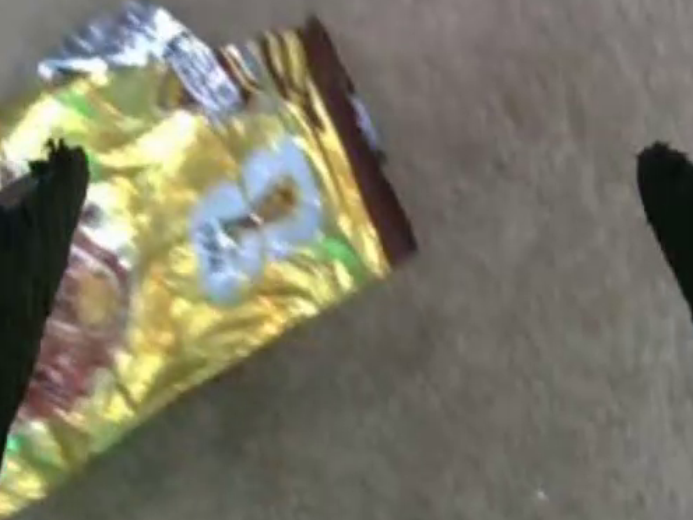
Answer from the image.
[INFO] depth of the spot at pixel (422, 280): 6.8 inches.
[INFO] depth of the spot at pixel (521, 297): 6.9 inches.
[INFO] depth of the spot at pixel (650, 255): 7.1 inches.
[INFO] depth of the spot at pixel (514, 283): 6.9 inches.
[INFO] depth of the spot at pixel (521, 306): 6.9 inches.
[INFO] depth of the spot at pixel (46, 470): 5.8 inches.
